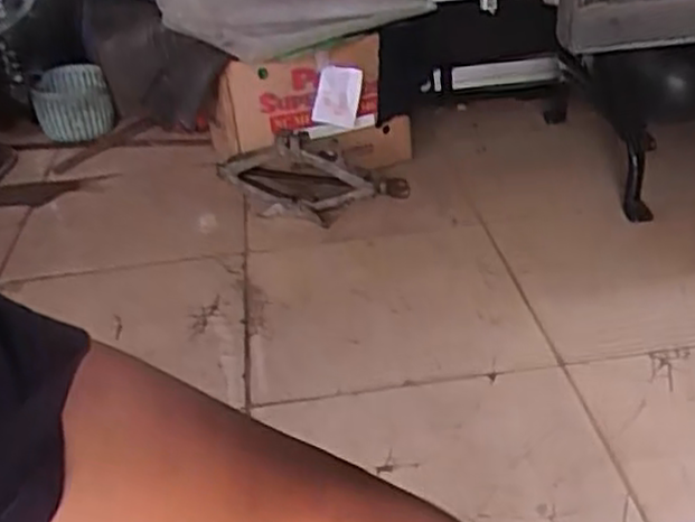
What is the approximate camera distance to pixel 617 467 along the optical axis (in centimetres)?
88.9

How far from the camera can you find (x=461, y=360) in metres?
1.057

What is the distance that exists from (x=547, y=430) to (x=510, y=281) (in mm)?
285

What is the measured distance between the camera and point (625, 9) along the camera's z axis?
0.509m

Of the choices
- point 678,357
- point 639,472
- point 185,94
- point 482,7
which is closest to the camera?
point 639,472

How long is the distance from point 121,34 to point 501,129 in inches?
27.74

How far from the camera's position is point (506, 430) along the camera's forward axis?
3.123ft

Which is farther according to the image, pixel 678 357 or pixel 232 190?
pixel 232 190

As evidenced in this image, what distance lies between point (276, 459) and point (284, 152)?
3.287 feet

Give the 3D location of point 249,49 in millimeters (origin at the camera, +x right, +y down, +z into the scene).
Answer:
(-148, -318, 1273)

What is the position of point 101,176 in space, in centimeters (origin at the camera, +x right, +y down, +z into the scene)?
(-44.0, -15.1, 152.1)

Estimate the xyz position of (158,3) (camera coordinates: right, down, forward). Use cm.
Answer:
(-31.5, -42.8, 141.3)

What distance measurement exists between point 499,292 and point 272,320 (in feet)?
1.043

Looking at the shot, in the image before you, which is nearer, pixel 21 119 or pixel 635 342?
pixel 635 342

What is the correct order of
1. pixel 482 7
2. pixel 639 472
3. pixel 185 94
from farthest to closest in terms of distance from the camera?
pixel 482 7
pixel 185 94
pixel 639 472

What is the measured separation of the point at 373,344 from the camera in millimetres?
1105

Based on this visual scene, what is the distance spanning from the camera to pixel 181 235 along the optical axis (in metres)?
1.412

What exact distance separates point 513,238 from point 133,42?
711mm

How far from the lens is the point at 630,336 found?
1053 millimetres

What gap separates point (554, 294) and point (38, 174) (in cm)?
101.0

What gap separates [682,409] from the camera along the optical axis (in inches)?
37.08

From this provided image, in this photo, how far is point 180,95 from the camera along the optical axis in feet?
4.293

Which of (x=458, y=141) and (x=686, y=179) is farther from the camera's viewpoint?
(x=458, y=141)
